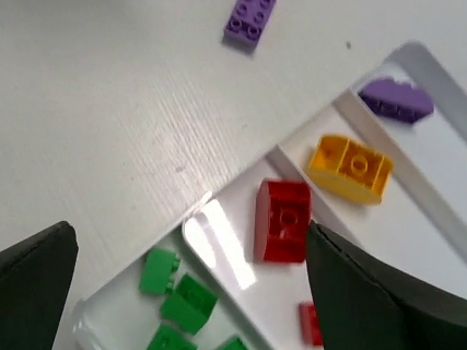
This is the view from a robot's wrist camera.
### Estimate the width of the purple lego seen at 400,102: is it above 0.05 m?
no

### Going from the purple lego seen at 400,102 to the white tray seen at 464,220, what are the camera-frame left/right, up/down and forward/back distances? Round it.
0.06 m right; 0.10 m down; 0.02 m forward

